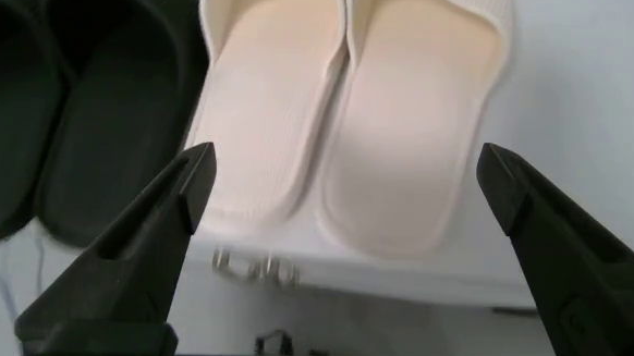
Query: I'm wondering how far the spot at (253, 3) is from the spot at (232, 19). (Unit: inches)
Result: Approx. 0.9 in
Query: In the actual world, the spot at (25, 8) is how far from the spot at (45, 44), in inches?
Result: Approx. 1.2 in
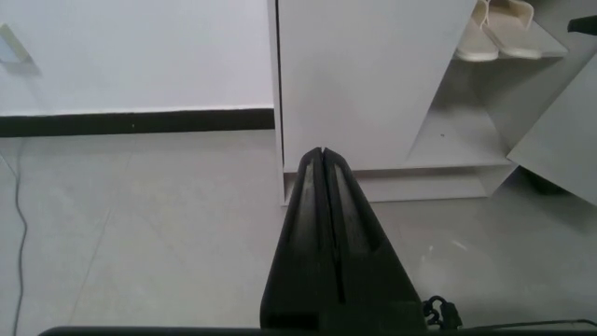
Query: I'm wondering how far the spot at (533, 268) is from the floor @ (140, 233). (Unit: inches)
Result: Approx. 31.6 in
Query: In the actual world, the spot at (371, 22) is how far from the spot at (327, 78), in inches?
Result: Approx. 3.5 in
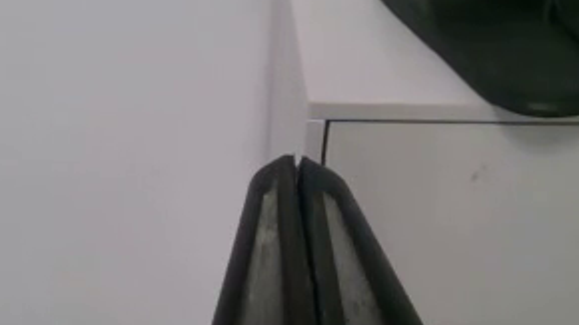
Query: I'm wondering how far the spot at (4, 290) is from the spot at (510, 152). (Unit: inches)
Result: Approx. 23.3 in
Query: In the actual world, the spot at (40, 46) is how far from the spot at (194, 268), in inches?
Result: Approx. 11.3 in
